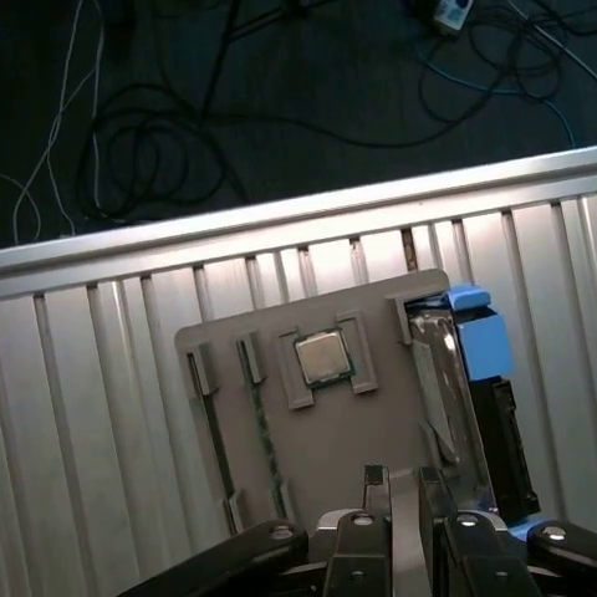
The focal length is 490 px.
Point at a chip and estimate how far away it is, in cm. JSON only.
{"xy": [321, 358], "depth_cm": 35.4}
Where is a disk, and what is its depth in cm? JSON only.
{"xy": [468, 361], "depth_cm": 21.6}
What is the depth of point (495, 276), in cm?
38.3
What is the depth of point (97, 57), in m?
1.20
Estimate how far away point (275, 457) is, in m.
0.36
